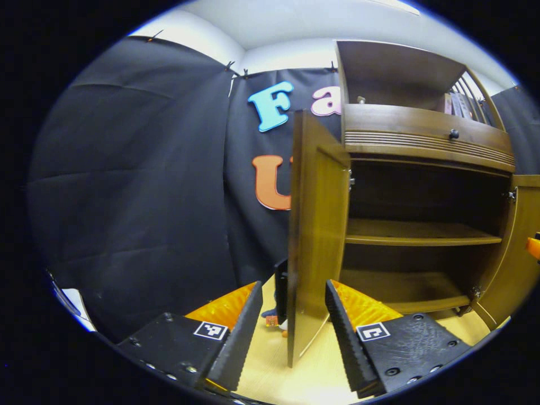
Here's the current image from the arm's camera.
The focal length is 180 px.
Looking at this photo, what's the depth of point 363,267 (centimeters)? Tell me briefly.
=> Around 64.1 cm.
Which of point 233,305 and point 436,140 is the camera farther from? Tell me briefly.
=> Farther: point 436,140
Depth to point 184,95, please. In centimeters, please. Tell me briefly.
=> The depth is 58.4 cm.
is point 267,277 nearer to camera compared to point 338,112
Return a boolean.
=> False
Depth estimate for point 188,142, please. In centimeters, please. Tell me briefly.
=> Looks like 65.2 cm.
